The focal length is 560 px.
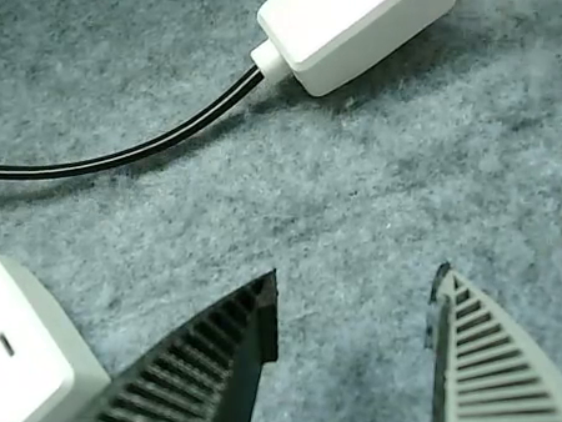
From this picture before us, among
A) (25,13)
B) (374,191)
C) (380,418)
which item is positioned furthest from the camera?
(25,13)

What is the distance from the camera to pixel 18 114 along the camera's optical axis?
185 mm

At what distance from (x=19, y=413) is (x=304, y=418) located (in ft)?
0.20

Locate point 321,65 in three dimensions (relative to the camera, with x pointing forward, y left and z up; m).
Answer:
(0.147, -0.011, 0.038)

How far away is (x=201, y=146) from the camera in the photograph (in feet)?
0.54

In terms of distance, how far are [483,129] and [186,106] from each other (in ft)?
0.28

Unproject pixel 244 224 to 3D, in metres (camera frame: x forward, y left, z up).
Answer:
(0.151, 0.010, -0.004)

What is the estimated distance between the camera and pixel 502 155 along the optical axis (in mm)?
141

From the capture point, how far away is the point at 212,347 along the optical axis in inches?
3.91

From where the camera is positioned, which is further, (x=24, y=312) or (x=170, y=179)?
(x=170, y=179)

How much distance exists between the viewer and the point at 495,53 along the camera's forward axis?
15.2cm

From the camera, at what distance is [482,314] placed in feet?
0.36

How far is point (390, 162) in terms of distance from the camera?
148 millimetres

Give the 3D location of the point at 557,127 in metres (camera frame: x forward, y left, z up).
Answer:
(0.140, -0.070, 0.021)

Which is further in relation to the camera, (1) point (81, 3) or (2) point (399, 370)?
(1) point (81, 3)

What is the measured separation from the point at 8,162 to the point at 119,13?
0.06 metres

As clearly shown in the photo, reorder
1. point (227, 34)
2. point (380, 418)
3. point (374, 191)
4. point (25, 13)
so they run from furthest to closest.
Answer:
point (25, 13) > point (227, 34) > point (374, 191) > point (380, 418)

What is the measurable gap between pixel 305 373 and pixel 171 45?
111 mm

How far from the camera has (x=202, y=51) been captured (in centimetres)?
17.7

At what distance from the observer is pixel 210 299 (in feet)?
0.48

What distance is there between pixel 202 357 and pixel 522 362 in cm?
5.5

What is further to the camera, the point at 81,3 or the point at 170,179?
the point at 81,3

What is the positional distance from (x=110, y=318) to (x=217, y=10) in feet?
0.33
